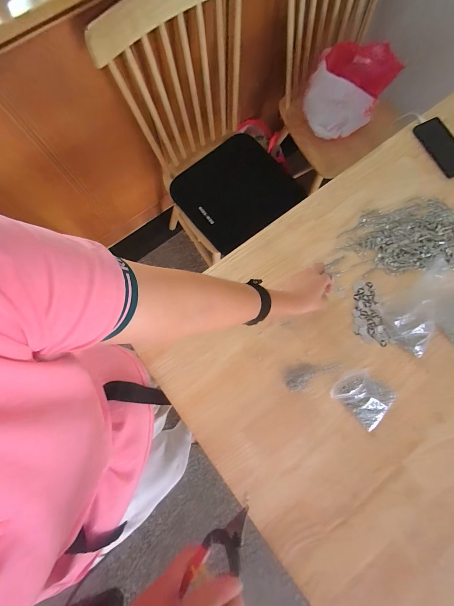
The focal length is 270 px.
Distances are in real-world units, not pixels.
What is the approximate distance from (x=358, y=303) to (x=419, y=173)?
0.36 meters

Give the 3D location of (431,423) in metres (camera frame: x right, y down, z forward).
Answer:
(0.405, 0.238, 0.542)

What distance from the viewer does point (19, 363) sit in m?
0.18

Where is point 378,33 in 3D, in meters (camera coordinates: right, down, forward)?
(0.546, -0.969, 0.984)

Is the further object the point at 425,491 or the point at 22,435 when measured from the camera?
the point at 425,491

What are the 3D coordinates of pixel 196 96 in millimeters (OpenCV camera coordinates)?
(-103, -696, 926)

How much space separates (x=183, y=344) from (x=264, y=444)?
0.25 metres

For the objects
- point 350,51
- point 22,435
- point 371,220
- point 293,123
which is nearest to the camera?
point 22,435

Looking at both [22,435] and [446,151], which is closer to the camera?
[22,435]

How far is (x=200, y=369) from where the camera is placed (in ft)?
1.83

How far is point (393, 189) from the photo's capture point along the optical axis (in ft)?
2.09

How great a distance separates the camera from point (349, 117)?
905 mm

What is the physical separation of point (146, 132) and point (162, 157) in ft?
0.29

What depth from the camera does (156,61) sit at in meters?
0.74

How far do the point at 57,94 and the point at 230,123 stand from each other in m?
0.58

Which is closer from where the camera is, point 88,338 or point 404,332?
point 88,338

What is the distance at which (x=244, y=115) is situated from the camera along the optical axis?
3.905 ft

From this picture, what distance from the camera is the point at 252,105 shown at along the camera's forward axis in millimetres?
1151

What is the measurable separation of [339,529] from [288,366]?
0.996 feet

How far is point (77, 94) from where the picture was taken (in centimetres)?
71.8

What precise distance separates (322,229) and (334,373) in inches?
12.39

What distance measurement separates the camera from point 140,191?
1211 millimetres

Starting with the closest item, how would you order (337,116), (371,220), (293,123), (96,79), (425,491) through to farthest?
(425,491)
(371,220)
(96,79)
(337,116)
(293,123)
